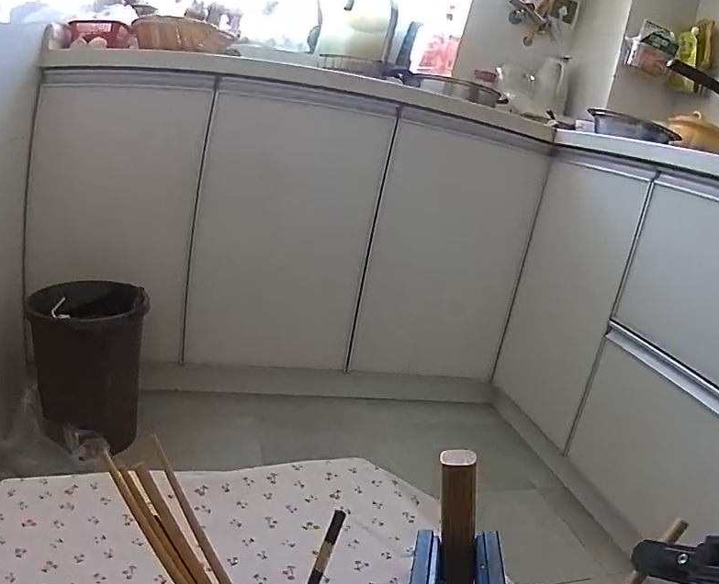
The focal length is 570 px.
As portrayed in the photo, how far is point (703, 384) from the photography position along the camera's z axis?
789 millimetres

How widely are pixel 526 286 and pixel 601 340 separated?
1.086 ft

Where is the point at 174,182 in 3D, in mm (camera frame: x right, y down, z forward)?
(-396, -245, 1158)

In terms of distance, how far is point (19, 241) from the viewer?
1081 millimetres

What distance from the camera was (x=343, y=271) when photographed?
51.42 inches

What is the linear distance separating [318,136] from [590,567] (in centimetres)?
103.6

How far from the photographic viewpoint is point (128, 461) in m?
1.019

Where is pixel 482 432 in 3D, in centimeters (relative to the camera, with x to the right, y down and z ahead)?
(30.8, 35.0, 137.1)

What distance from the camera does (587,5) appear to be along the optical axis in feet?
5.490

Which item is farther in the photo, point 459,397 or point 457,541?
point 459,397

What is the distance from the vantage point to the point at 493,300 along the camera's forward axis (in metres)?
1.411

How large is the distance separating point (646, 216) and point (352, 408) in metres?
0.825

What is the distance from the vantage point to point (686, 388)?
82.5cm

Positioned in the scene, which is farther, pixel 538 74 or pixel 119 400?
pixel 538 74

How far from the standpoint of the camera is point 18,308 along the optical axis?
3.585 ft

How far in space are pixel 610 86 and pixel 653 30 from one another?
0.232 meters

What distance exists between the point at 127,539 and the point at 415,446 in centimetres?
87.2

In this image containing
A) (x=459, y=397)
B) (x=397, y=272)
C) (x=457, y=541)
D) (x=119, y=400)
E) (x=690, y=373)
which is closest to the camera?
(x=457, y=541)

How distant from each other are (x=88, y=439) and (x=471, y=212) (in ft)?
3.168

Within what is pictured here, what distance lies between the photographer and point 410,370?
1.430 metres

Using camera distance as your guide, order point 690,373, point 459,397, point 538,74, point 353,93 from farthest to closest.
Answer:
1. point 538,74
2. point 459,397
3. point 353,93
4. point 690,373

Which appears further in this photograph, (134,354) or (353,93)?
(353,93)

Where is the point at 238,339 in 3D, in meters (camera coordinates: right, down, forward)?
(-0.283, 0.102, 1.299)
